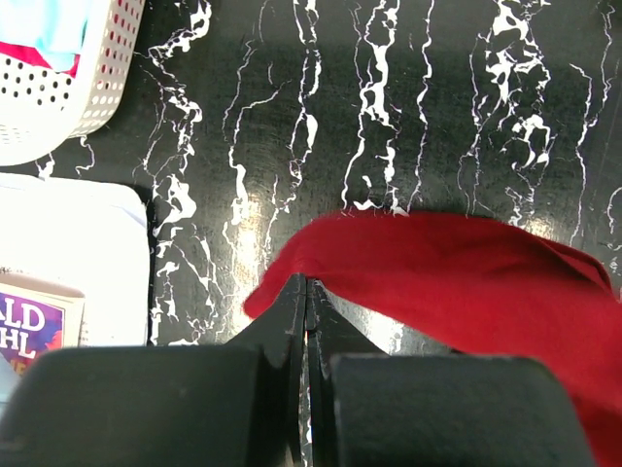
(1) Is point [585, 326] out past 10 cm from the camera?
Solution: Yes
